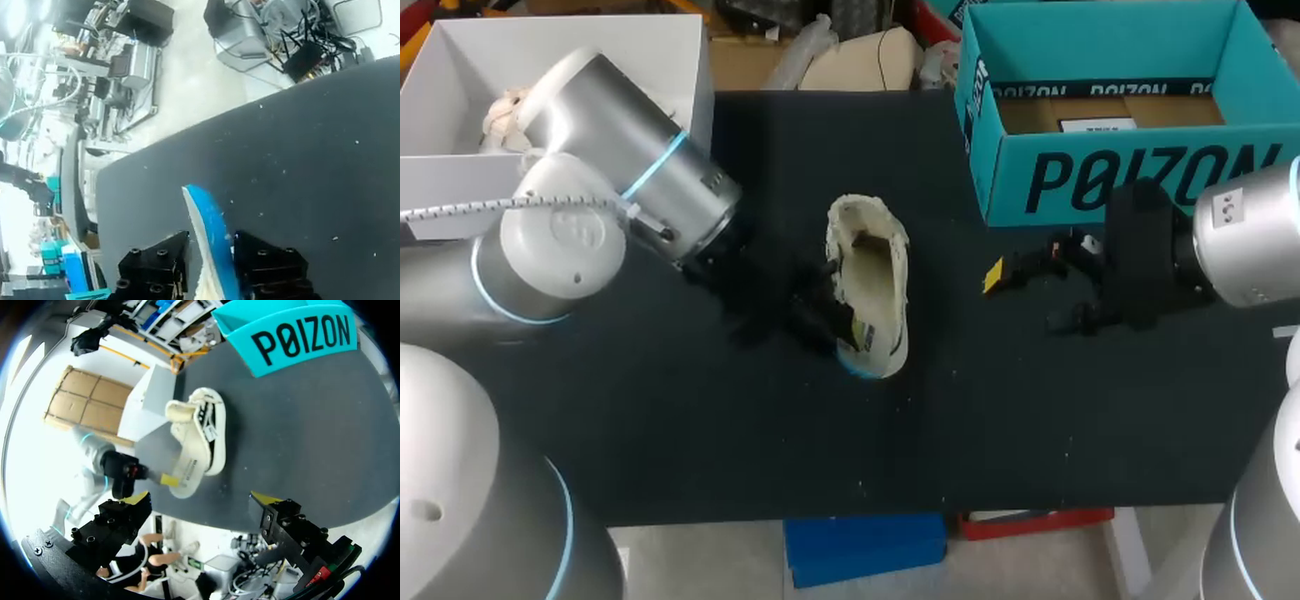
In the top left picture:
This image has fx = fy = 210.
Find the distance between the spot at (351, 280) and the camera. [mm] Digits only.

109

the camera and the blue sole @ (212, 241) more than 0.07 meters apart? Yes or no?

yes

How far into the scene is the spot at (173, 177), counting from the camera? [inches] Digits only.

12.8

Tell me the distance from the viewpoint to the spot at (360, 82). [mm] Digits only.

134

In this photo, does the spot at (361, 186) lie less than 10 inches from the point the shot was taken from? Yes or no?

yes

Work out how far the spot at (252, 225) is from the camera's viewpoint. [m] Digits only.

0.198

